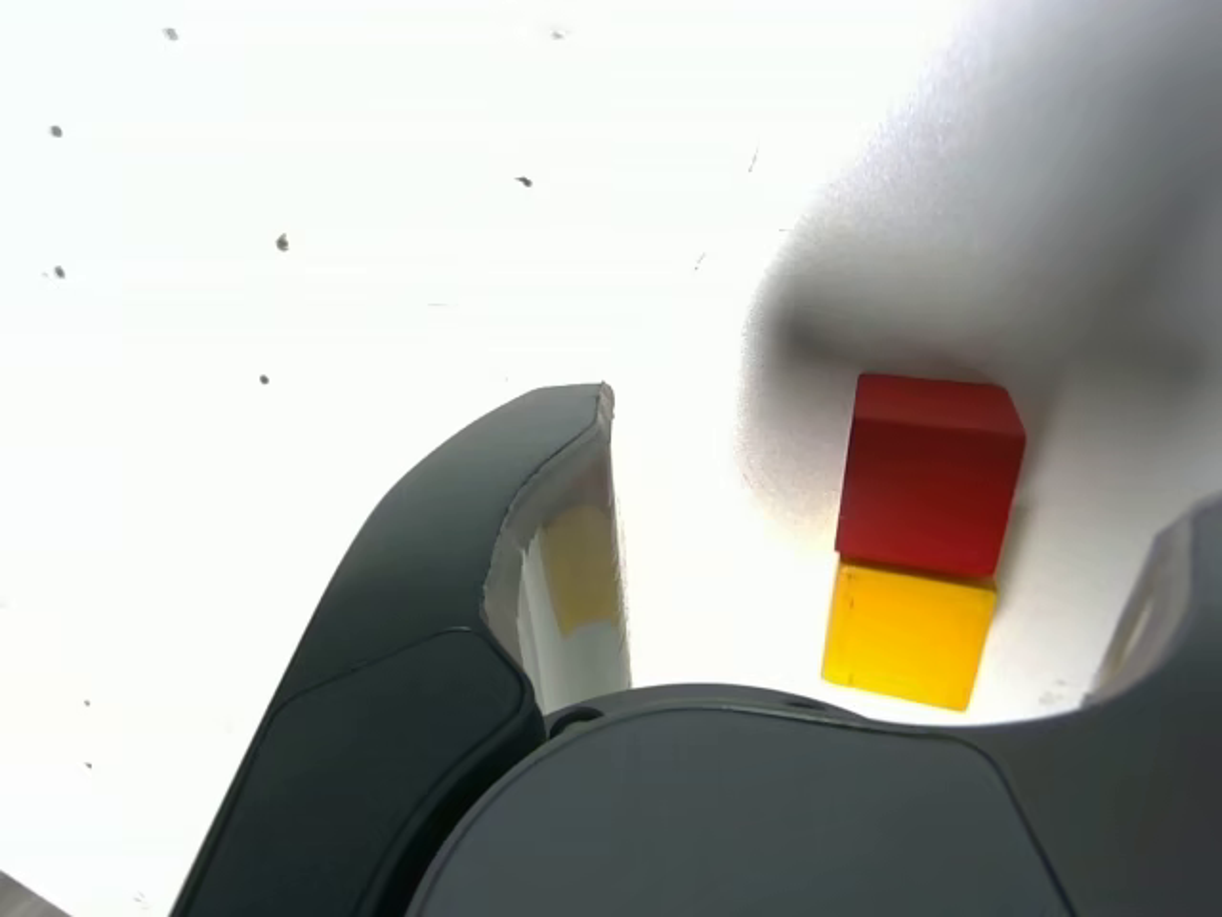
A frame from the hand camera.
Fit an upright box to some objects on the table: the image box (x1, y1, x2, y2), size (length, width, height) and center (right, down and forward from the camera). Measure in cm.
red cube: [836, 374, 1025, 577]; [4.2, 3.9, 4.0]; [8.6, 0.2, 20.5] cm

